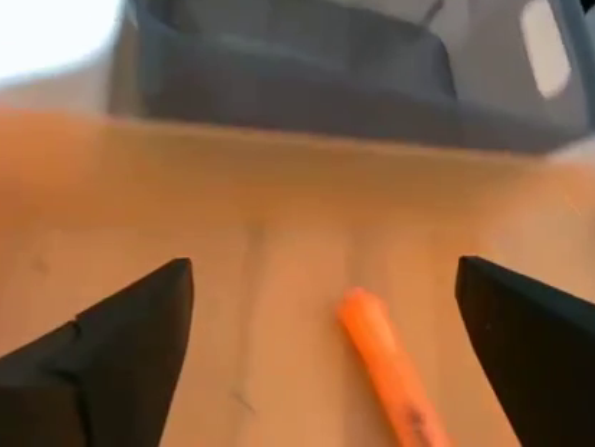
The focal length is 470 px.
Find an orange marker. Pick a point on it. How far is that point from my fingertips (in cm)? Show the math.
Where the fingertips would meet: pixel (321, 274), depth ≈ 11.0 cm
Orange marker: pixel (391, 370), depth ≈ 18.4 cm
Ahead = object depth − fingertip depth = 18.4 − 11.0 = 7.4 cm
Right of the fingertips ≈ 3.5 cm
Down from the fingertips ≈ 5.1 cm
Total distance = √(ahead² + right² + down²) = √(7.4² + 3.5² + 5.1²) = 9.6 cm
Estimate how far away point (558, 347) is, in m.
0.073
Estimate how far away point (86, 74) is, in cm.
21.1
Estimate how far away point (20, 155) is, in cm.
18.9
